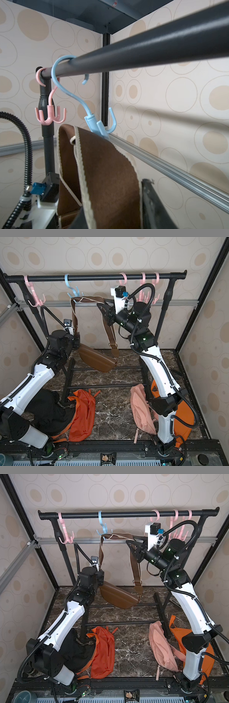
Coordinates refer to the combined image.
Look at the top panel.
Prompt: distance camera the blue hook at pixel column 98, row 123
Report lengths in cm. Leave out the unit.
Response: 13.8

Prompt: With respect to the gripper, is the blue hook at pixel column 98, row 123 located on the left or on the right?
Response: left

